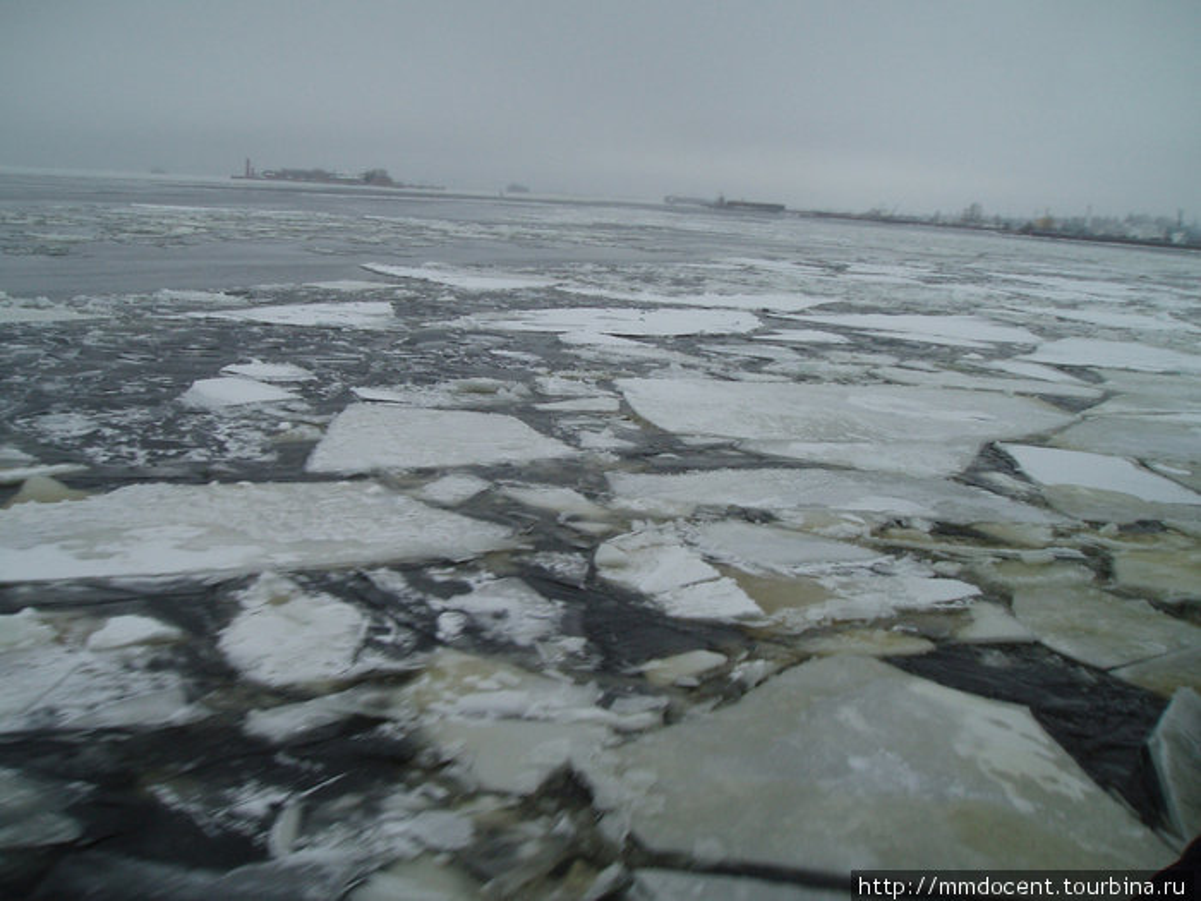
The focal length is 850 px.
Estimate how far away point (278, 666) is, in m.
5.309
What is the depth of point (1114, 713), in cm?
533.8
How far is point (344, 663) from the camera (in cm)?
536.7
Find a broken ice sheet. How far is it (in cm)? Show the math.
Position in the image: (867, 780)
Edges: (589, 764), (1170, 852)
Apparent span = √((1170 - 589)² + (852 - 764)²) = 588 px
Actual span ≈ 320.0 cm
Distance = focal length × actual span / apparent span = 850 × 320.0 / 588 = 462.6 cm
